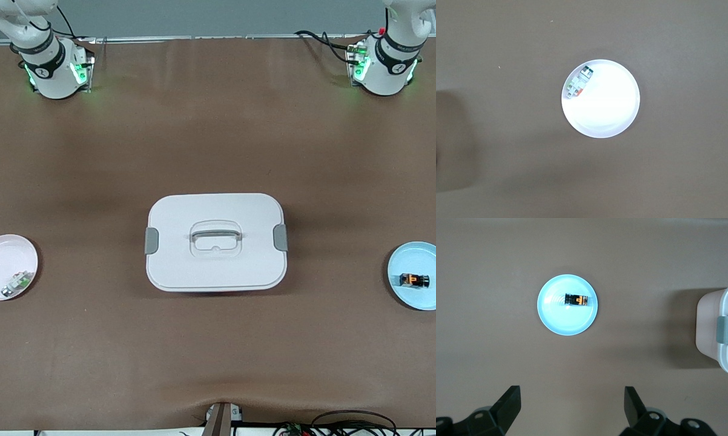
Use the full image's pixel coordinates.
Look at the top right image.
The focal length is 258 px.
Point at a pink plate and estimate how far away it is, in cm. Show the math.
Location: (608, 109)
Opposite edges: (561, 98), (640, 98)
Span in pixels = 640 − 561 = 79 px
True span ≈ 18.6 cm
Distance = focal length × true span / span in pixels = 258 × 18.6 / 79 = 60.7 cm
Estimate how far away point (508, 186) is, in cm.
67.1
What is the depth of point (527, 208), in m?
0.678
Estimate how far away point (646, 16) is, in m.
0.591
